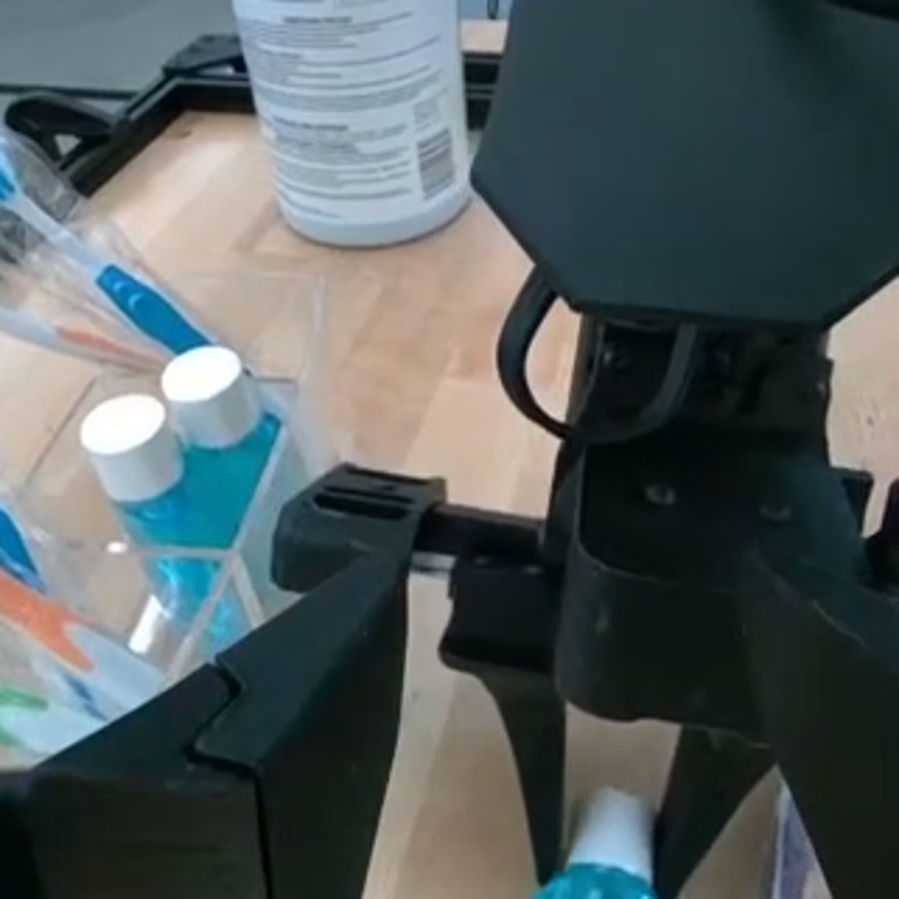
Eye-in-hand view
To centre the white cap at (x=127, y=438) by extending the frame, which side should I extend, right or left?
Left.
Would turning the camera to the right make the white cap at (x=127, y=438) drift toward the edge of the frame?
Yes.
